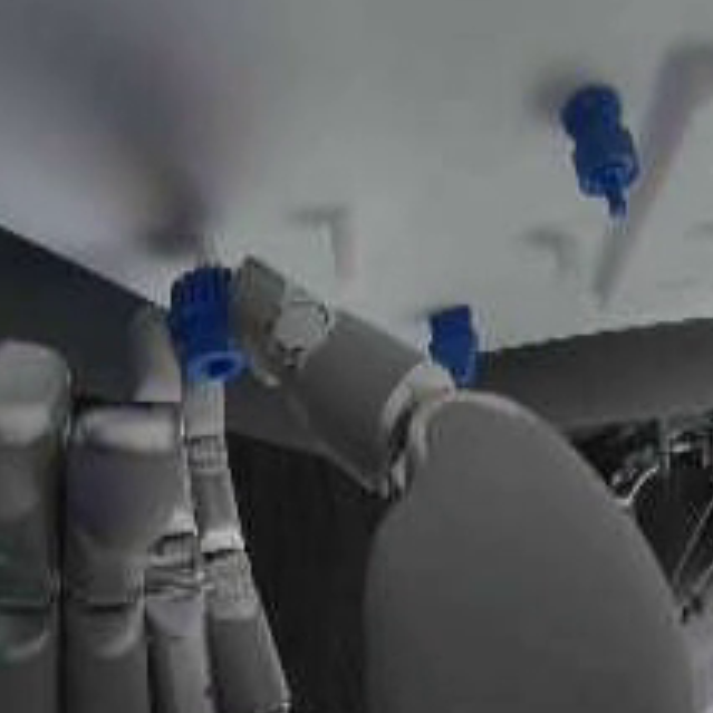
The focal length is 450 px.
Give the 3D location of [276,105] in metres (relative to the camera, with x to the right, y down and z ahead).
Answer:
(-0.015, -0.042, 0.089)

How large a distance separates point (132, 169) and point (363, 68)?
0.056 m

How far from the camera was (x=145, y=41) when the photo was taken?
69 millimetres

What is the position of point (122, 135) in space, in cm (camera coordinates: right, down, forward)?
(-4.9, -4.1, 8.7)

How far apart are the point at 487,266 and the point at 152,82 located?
4.75 inches

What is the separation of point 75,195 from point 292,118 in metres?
0.057

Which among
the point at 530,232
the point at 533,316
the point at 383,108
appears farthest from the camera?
the point at 533,316

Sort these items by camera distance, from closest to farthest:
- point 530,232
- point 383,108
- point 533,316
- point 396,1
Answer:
1. point 396,1
2. point 383,108
3. point 530,232
4. point 533,316

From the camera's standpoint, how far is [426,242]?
5.72 inches

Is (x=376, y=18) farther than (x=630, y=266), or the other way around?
(x=630, y=266)

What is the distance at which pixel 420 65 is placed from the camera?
84 millimetres

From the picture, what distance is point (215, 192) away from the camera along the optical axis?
0.111 meters

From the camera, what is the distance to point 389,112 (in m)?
0.095

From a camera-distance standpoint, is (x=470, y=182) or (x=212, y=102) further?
(x=470, y=182)

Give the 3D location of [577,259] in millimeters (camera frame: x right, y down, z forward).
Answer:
(81, -31, 158)

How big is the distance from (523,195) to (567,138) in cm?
2.2

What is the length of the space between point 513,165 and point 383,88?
4.2cm

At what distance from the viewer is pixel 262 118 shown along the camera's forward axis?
3.62 inches

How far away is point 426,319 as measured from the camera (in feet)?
0.667

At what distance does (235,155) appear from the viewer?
0.100 m

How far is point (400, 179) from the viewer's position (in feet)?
0.381

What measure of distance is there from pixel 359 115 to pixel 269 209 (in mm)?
37
